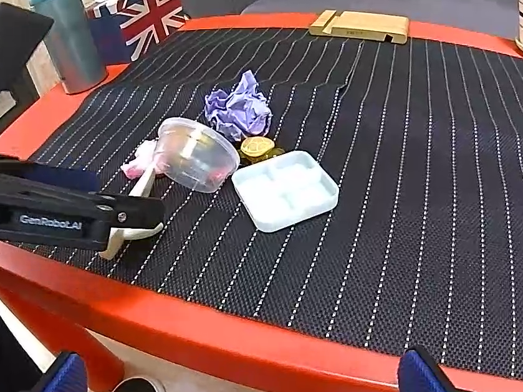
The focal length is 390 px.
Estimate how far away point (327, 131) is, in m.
0.291
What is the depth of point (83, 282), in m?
0.235
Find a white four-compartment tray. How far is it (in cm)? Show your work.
Position in the image: (287, 189)
Edge pixels: (244, 205), (327, 174)
Span in pixels = sqrt((327 - 244)**2 + (205 - 174)**2) = 89 px
True span ~ 5.8 cm
Depth = focal length * true span / span in pixels = 390 * 5.8 / 89 = 25.4 cm
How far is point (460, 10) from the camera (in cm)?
57.4
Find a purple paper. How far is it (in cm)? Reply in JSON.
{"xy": [241, 113], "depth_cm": 28.1}
